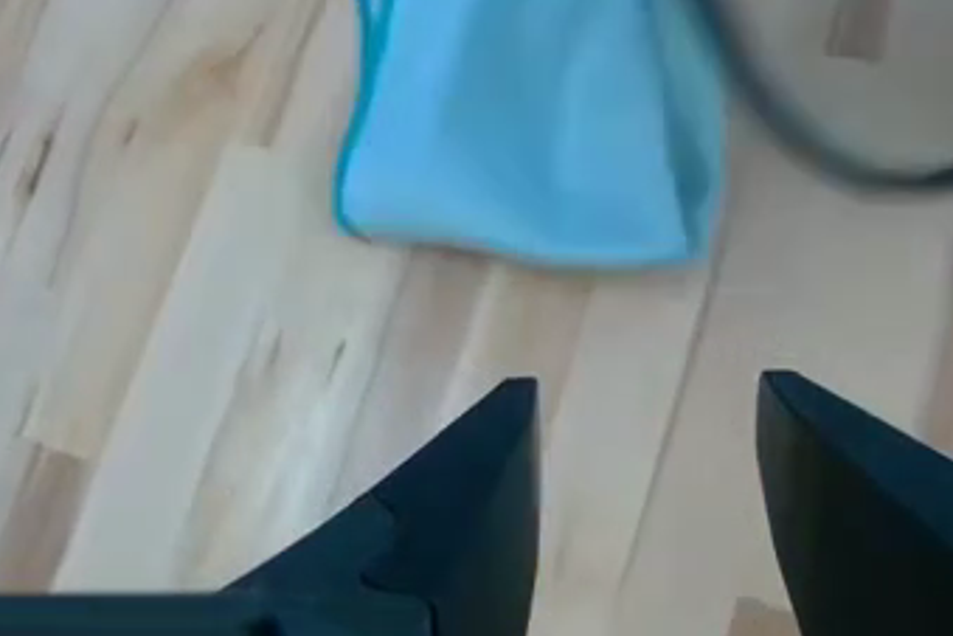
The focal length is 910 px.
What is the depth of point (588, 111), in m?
0.39
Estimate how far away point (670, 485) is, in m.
0.36
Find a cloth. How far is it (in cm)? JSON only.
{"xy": [535, 139], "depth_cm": 39.3}
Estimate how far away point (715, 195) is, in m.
0.38
